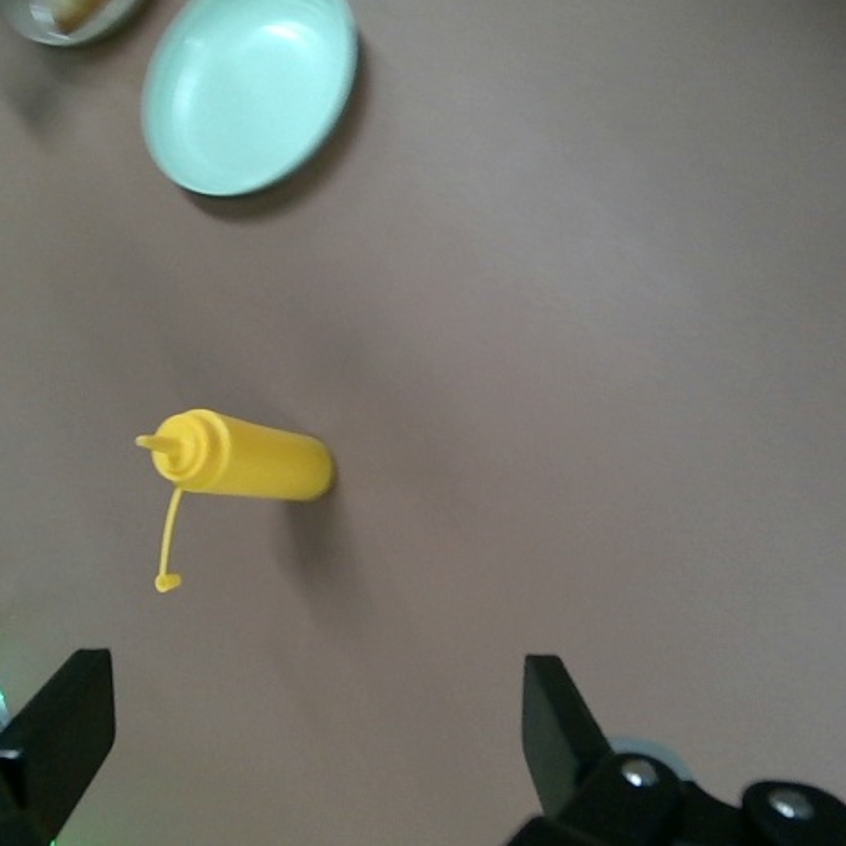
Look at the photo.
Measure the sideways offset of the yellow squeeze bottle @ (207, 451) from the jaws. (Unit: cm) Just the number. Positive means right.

-7.6

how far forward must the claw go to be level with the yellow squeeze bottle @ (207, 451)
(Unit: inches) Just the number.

8.7

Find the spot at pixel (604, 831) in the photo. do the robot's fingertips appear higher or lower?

higher

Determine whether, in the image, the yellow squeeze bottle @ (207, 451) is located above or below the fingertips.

above

